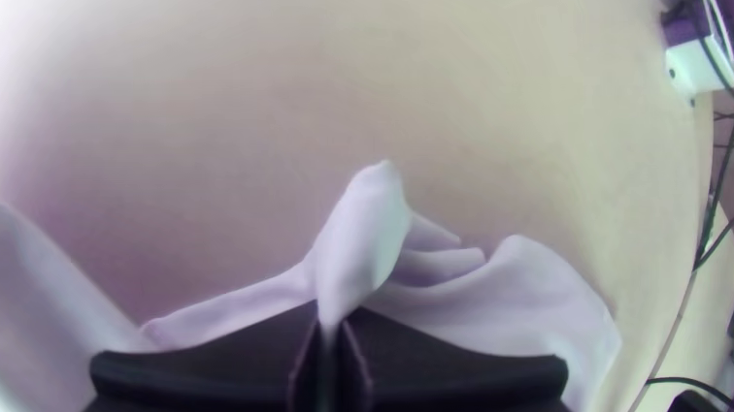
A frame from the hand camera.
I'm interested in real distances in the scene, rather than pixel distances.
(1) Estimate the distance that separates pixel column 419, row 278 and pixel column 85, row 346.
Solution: 17.8 cm
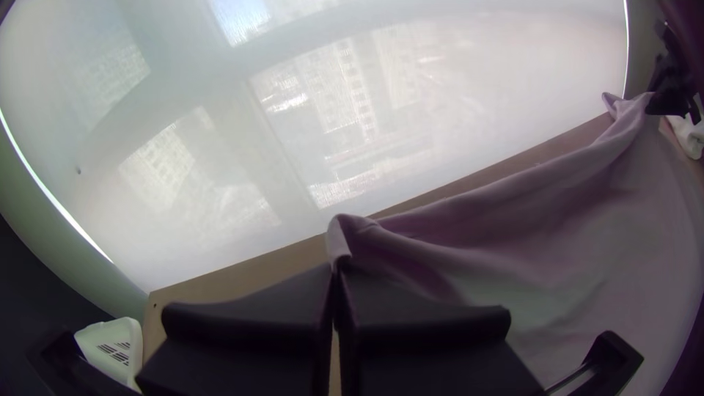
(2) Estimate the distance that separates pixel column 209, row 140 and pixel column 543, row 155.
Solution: 49.4 cm
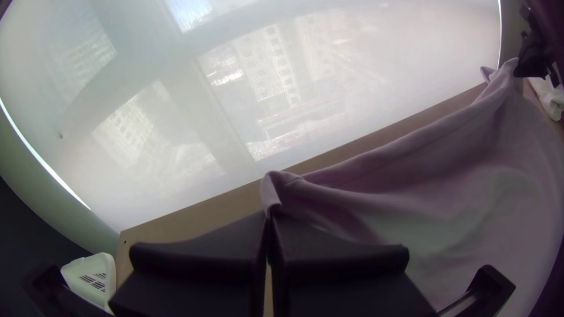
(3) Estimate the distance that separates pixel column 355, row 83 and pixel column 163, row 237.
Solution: 51.1 cm
